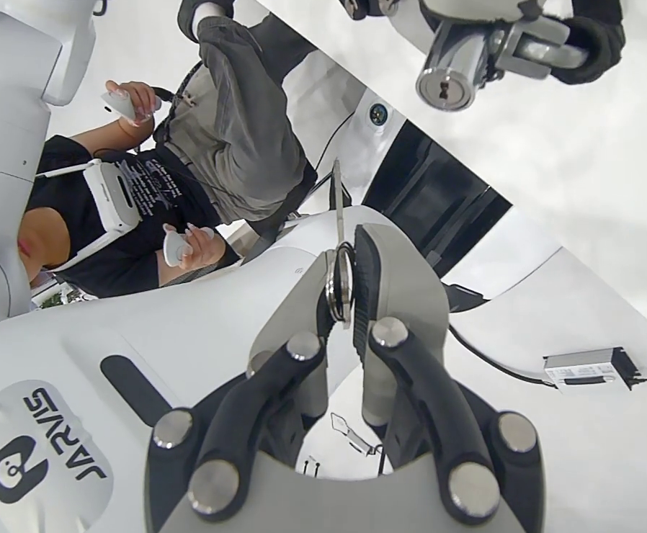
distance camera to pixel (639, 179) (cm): 30.5
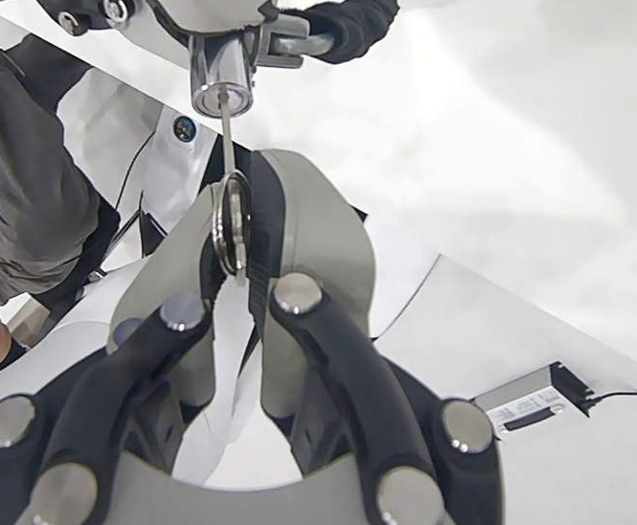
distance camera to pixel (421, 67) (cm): 37.5
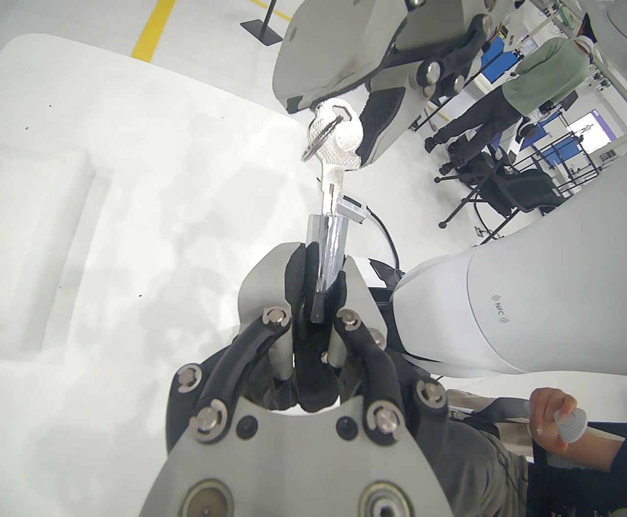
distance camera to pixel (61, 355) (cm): 24.3
